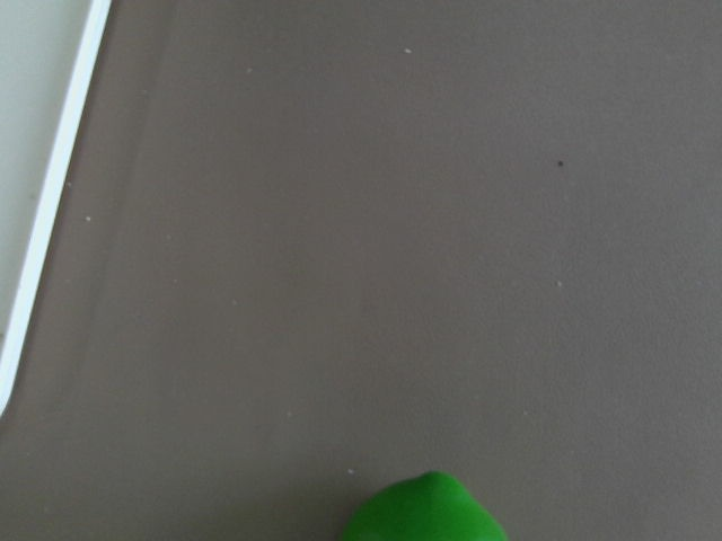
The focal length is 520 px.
The 3D distance between the surface at [502, 250] and the surface at [254, 262] comes to 3.3in.
The actual distance between the surface at [292, 457] and the surface at [553, 225] is close to 4.5in.
The 3D distance between the surface at [18, 182] and the surface at [358, 438] comes to 5.9in.
The camera is separated from the surface at [254, 262] by 7.0in.
